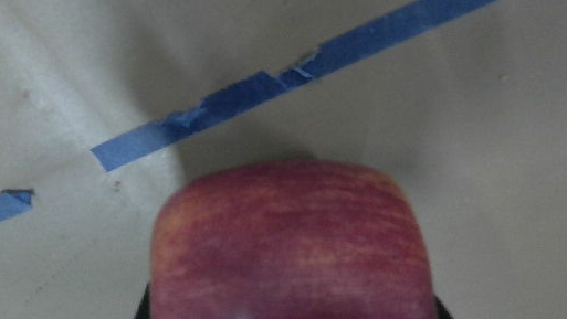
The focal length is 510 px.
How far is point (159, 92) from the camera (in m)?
0.147
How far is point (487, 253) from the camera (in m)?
0.189
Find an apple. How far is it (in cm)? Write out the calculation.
Position in the image: (292, 274)
Edges: (151, 270), (429, 270)
Apparent size = 429 - 151 = 278 px
True size ≈ 7.4 cm
Depth = focal length * true size / apparent size = 510 * 7.4 / 278 = 13.6 cm
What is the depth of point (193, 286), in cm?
12.8
